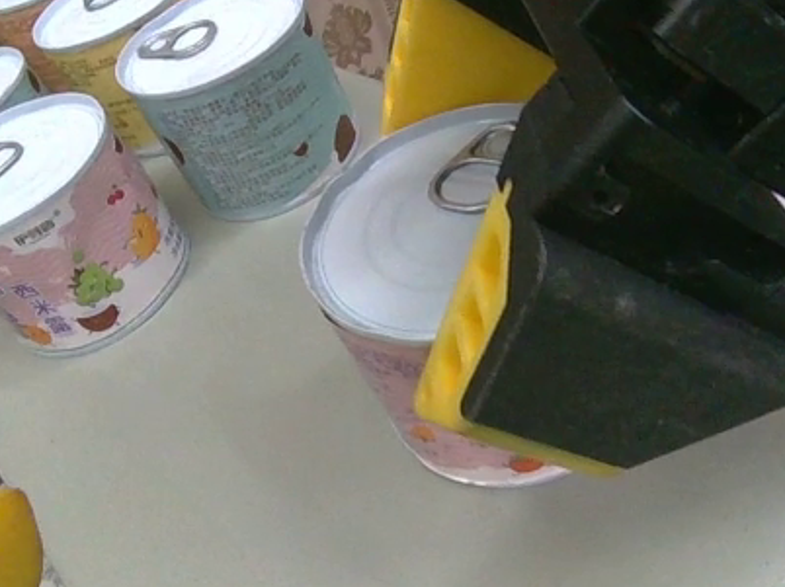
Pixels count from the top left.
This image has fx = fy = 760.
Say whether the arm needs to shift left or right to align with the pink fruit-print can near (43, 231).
left
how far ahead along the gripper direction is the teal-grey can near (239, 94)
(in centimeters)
18.4 cm
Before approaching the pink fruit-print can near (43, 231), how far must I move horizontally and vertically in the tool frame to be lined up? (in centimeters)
left by 11.4 cm, then down by 2.9 cm
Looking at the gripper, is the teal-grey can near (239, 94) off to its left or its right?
left
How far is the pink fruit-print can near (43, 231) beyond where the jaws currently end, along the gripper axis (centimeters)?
14.5 cm
